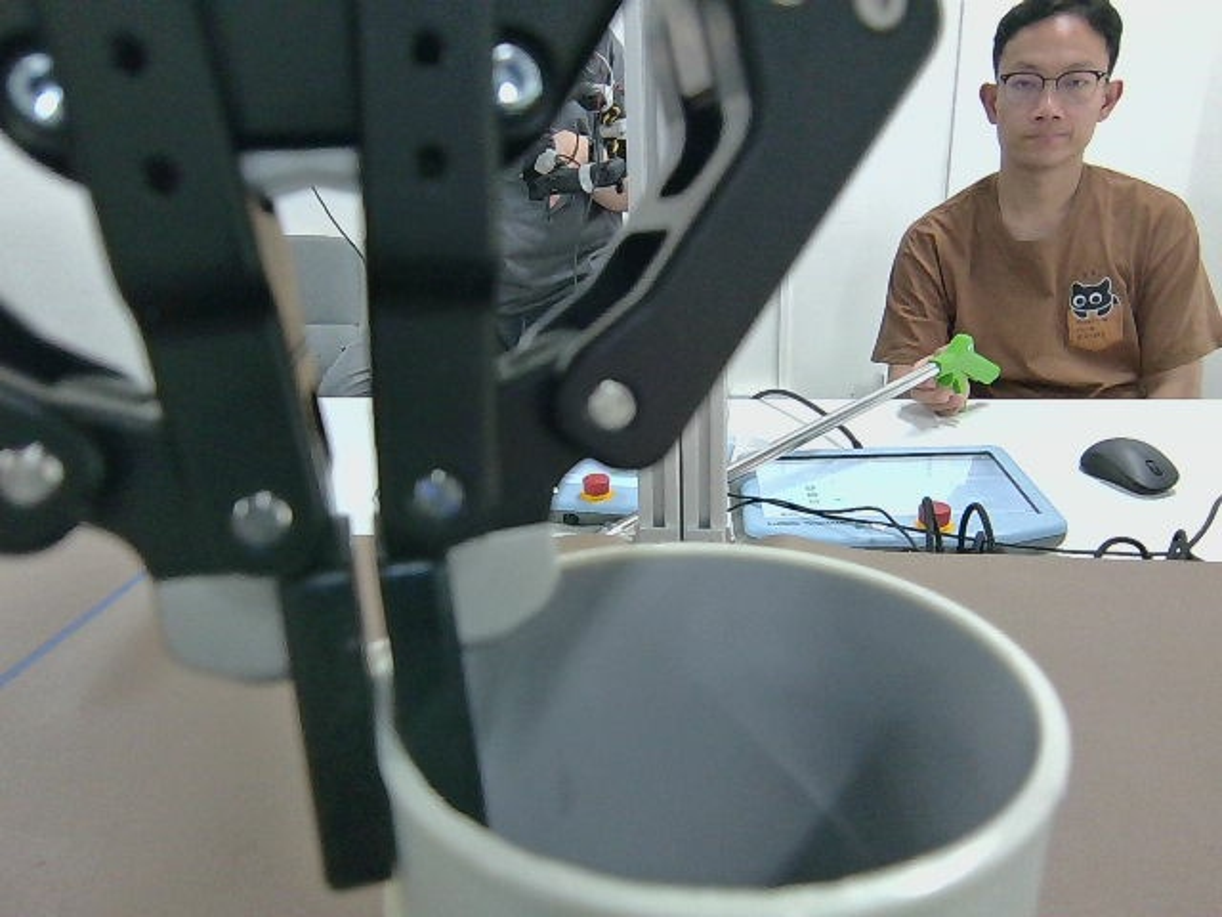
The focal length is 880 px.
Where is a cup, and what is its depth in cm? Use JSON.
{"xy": [728, 730], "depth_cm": 15.0}
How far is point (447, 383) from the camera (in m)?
0.088
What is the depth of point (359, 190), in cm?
8.4
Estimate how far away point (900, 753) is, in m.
0.136
